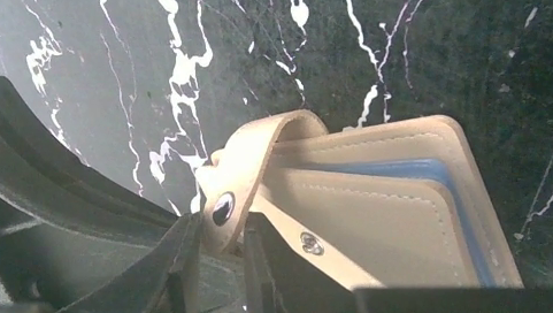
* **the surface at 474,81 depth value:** 11.6cm
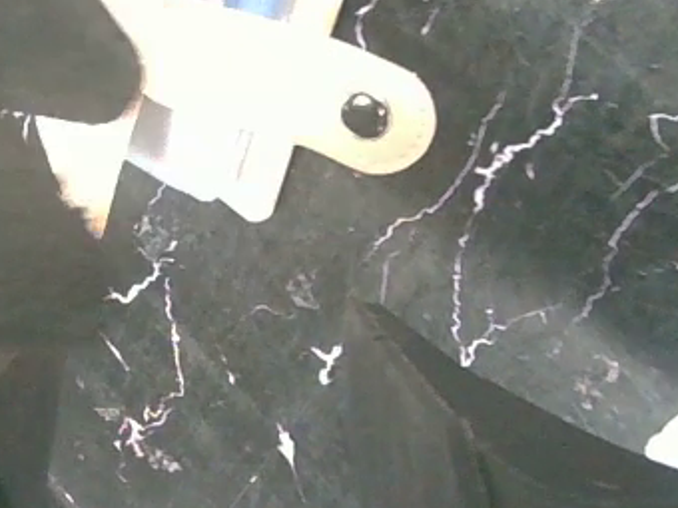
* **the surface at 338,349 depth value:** 22.1cm
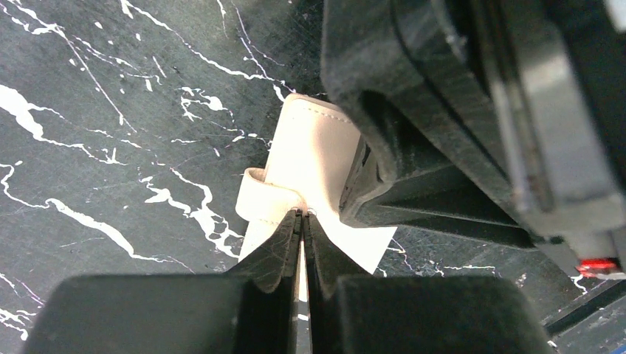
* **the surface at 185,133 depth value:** 14.9cm
